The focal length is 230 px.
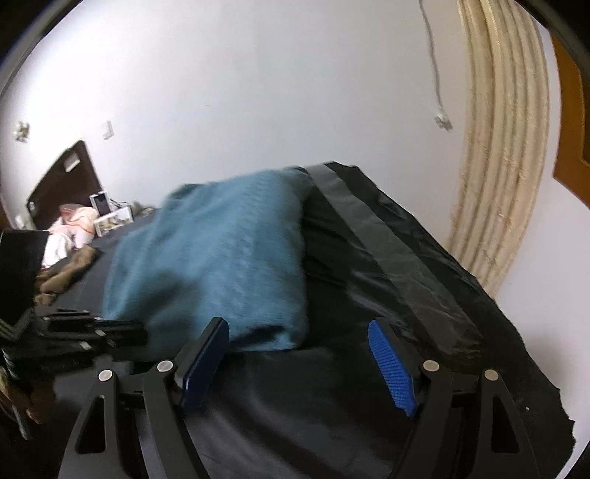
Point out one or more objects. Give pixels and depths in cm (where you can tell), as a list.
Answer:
- beige curtain [502,165]
- brown garment [63,272]
- black sheet [405,257]: 24.2 cm

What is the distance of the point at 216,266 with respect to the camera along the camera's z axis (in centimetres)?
18.1

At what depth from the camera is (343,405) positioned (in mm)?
142

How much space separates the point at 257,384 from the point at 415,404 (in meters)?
0.142

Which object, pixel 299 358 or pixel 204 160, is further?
pixel 204 160

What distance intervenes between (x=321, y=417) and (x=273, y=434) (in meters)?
0.038

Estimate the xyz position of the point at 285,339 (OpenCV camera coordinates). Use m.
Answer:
(-0.010, 0.058, 0.158)

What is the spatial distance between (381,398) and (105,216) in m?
1.219

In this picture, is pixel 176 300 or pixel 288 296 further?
pixel 176 300

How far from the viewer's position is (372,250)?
0.262 m

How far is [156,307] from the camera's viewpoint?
179 millimetres

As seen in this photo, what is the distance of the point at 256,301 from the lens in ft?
0.506

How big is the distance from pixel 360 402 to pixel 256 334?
0.307 feet

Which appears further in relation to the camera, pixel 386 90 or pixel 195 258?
pixel 386 90

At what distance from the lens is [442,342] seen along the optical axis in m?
0.161

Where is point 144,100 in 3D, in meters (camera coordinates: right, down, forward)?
(-0.722, -0.739, 0.683)

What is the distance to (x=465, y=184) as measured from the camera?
2.392 ft

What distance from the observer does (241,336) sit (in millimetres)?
151
